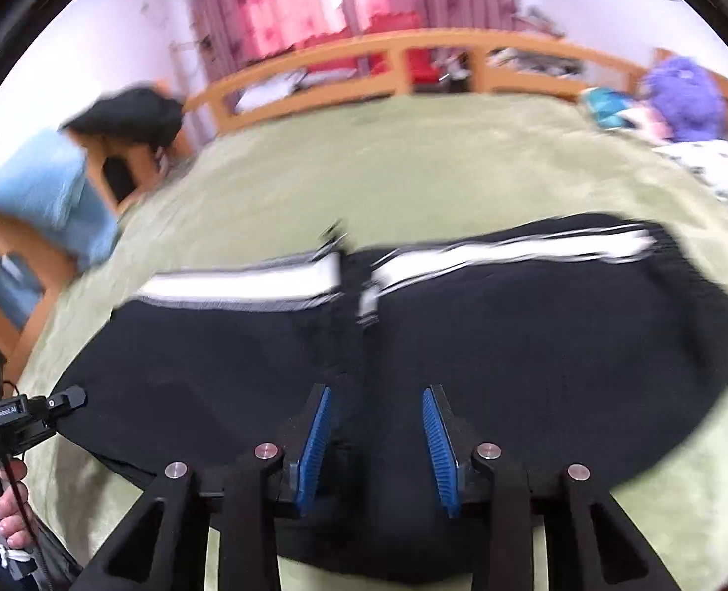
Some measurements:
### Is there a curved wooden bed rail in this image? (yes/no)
Yes

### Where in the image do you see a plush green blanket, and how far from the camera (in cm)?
(421, 142), 54.2 cm

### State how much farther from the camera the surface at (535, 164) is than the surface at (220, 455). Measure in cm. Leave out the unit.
25.4

